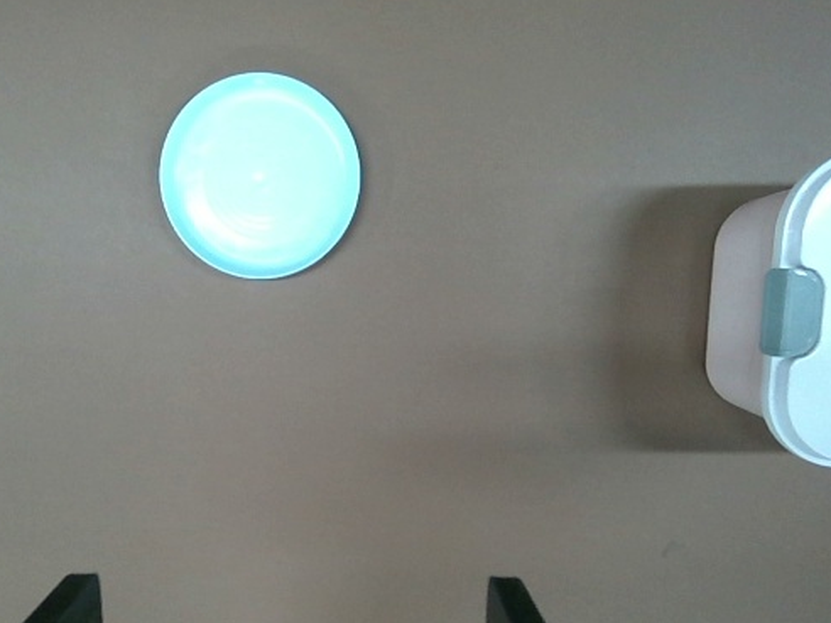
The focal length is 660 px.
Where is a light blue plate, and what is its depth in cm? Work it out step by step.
Location: (259, 157)
Edge pixels: (260, 73), (260, 277)
Apparent span = 277 - 73 = 204 px
Real span ~ 18.5 cm
Distance = focal length * real span / apparent span = 660 * 18.5 / 204 = 59.9 cm
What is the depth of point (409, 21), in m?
0.599
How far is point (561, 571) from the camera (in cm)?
66.9
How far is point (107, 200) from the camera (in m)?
0.626
